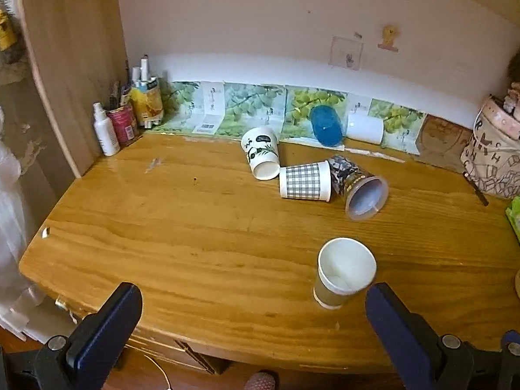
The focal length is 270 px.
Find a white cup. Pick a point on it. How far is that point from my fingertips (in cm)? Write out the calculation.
Where the fingertips would meet: at (250, 277), depth ≈ 13.1 cm
White cup: at (258, 143), depth ≈ 59.5 cm
Ahead = object depth − fingertip depth = 59.5 − 13.1 = 46.4 cm
Right of the fingertips ≈ 1.9 cm
Down from the fingertips ≈ -18.0 cm
Total distance = √(ahead² + right² + down²) = √(46.4² + 1.9² + (-18.0)²) = 49.8 cm
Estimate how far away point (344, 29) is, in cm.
52.6
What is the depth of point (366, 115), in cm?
67.9
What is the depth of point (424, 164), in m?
0.65
